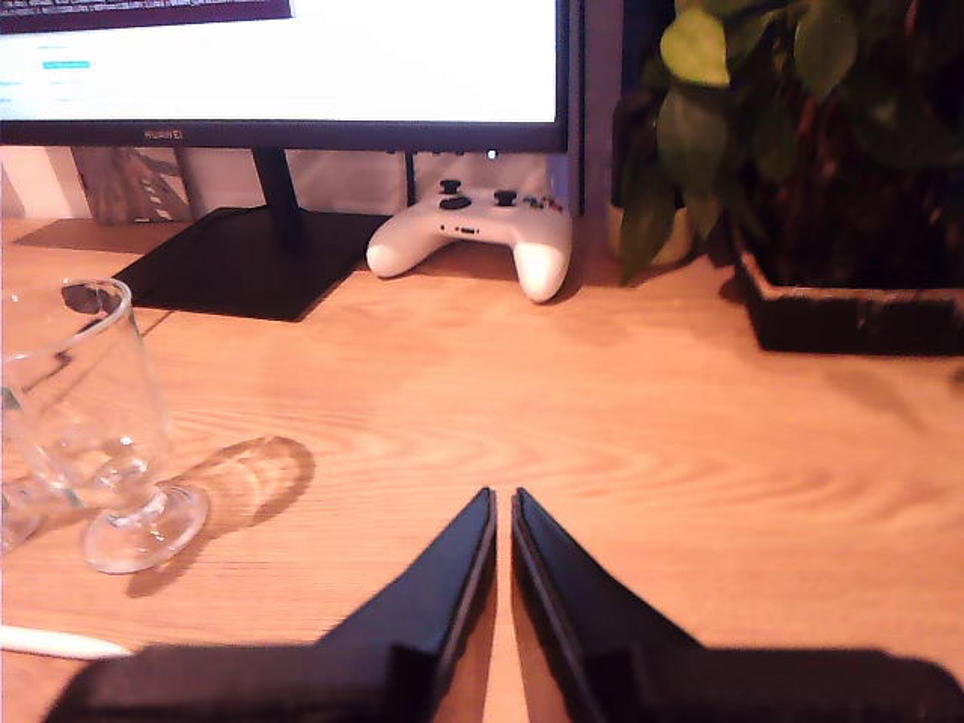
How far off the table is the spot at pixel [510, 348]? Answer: About 0.0 centimetres.
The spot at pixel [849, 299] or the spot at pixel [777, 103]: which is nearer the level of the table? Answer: The spot at pixel [849, 299].
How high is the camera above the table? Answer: About 22.6 centimetres.
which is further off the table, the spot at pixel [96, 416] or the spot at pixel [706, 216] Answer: The spot at pixel [96, 416].
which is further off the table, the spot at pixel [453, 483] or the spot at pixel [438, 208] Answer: The spot at pixel [438, 208].
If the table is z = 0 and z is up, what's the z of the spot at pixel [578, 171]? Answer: About 5.1 centimetres.
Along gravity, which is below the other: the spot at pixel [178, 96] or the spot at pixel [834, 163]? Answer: The spot at pixel [834, 163].
